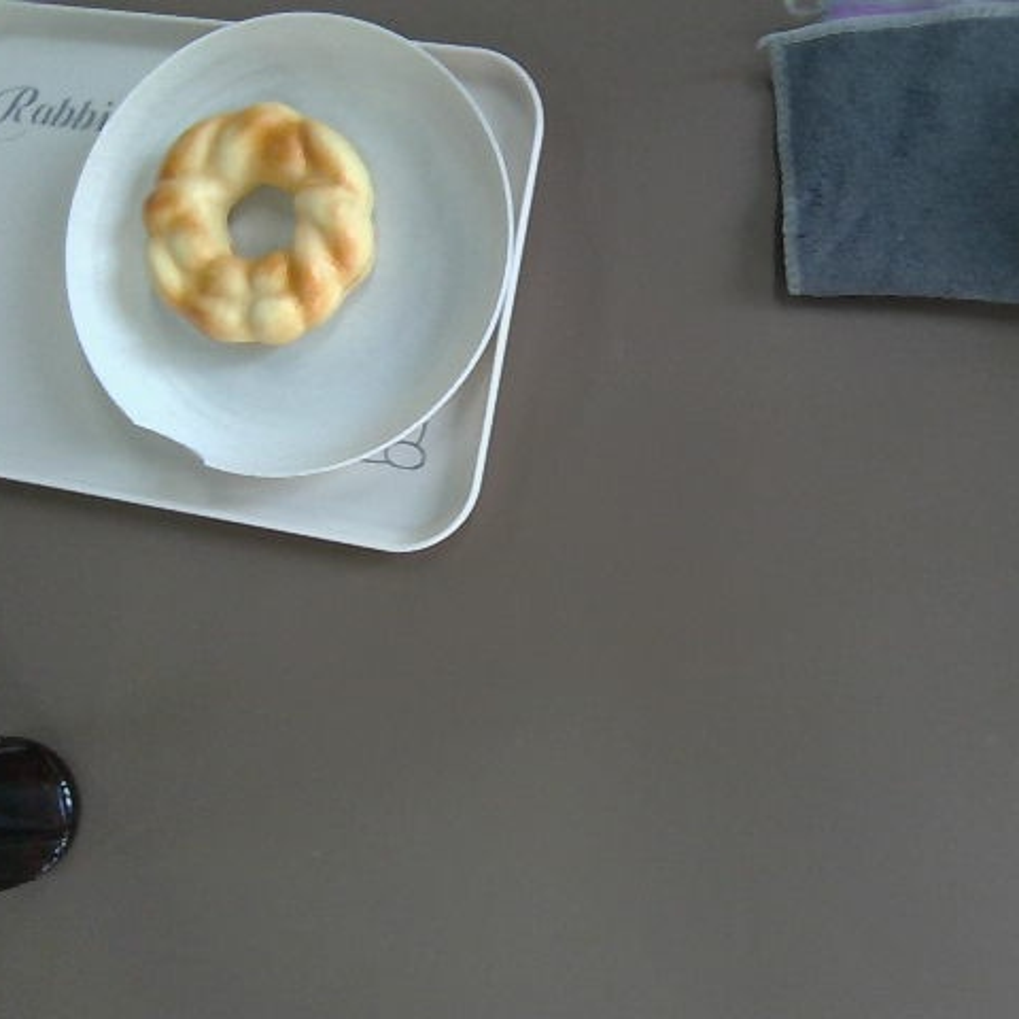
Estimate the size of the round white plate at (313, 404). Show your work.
Real span ~ 19.7 cm
Opposite edges: (178, 440), (408, 40)
Span in pixels = sqrt((408 - 178)**2 + (440 - 40)**2) = 461 px
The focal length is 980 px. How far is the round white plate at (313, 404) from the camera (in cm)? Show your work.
Distance = focal length * real span / span in pixels = 980 * 19.7 / 461 = 41.9 cm
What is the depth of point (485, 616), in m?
0.420
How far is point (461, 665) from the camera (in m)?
0.420
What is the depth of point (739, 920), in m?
0.397
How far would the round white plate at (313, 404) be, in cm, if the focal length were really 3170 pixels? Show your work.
Distance = focal length * real span / span in pixels = 3170 * 19.7 / 461 = 135.5 cm
